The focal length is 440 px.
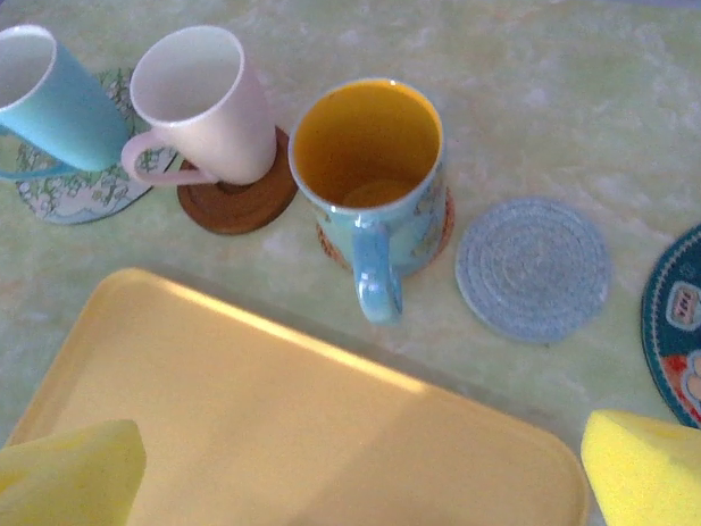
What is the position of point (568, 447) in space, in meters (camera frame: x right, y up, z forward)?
(0.131, -0.111, 0.263)

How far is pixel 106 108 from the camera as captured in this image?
38.5 centimetres

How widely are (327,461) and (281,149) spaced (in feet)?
0.816

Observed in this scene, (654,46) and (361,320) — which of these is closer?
(361,320)

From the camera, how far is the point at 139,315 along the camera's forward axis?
14.01 inches

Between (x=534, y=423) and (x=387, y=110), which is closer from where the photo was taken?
(x=387, y=110)

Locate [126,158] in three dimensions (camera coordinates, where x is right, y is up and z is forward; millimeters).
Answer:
(-149, 70, 295)

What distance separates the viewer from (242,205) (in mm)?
368

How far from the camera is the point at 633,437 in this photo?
0.077 meters

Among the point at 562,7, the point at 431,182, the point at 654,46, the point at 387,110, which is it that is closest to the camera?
the point at 431,182

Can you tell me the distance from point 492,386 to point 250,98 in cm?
25.3

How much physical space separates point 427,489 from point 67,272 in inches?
13.60

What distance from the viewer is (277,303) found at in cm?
34.2

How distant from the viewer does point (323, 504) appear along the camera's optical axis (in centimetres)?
28.5

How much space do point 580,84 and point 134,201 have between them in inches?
15.70

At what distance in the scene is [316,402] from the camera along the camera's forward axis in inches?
12.10

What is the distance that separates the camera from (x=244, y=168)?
0.342m

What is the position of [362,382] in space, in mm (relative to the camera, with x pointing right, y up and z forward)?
(9, -83, 306)

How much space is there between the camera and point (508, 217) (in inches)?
12.85

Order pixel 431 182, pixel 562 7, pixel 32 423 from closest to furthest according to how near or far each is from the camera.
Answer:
pixel 431 182
pixel 32 423
pixel 562 7

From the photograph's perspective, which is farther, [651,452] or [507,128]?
[507,128]

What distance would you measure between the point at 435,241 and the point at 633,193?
0.513 feet

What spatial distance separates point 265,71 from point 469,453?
1.235ft
